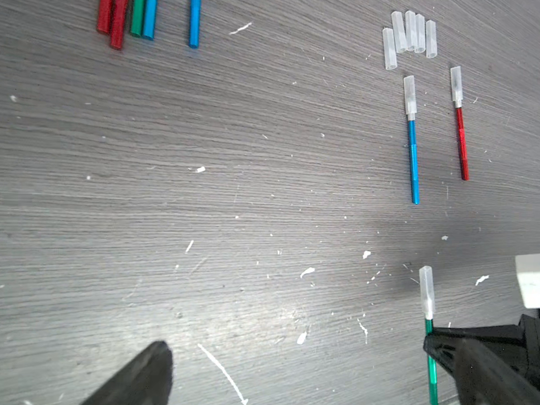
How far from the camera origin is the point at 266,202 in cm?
26.8

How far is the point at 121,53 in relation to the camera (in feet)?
0.720

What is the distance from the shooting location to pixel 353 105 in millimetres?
300

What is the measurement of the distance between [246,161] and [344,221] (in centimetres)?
11.9

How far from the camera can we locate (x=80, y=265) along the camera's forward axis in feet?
0.715

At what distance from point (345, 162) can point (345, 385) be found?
0.729ft

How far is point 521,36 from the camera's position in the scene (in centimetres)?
43.1

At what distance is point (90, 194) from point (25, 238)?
0.136ft

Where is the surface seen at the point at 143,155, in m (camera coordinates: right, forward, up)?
(-0.090, 0.229, 0.032)

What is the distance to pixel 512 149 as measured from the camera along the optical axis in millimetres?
430

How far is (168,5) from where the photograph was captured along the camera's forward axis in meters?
0.229

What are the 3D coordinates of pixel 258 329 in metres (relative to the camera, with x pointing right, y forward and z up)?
(-0.008, 0.271, -0.106)

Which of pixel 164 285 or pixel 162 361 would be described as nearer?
pixel 162 361

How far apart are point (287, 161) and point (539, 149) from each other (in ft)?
1.664

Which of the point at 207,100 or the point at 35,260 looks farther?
the point at 207,100

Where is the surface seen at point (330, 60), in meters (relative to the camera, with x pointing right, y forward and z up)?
(0.061, 0.286, 0.133)

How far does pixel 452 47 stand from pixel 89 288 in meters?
0.461

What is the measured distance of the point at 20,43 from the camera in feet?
0.655

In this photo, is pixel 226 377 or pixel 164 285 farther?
pixel 226 377

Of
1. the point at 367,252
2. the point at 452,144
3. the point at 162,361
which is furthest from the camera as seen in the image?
the point at 452,144

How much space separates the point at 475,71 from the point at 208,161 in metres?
0.396

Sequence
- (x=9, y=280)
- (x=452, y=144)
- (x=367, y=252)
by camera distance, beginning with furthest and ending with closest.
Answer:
(x=452, y=144)
(x=367, y=252)
(x=9, y=280)

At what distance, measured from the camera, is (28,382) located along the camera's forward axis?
212mm
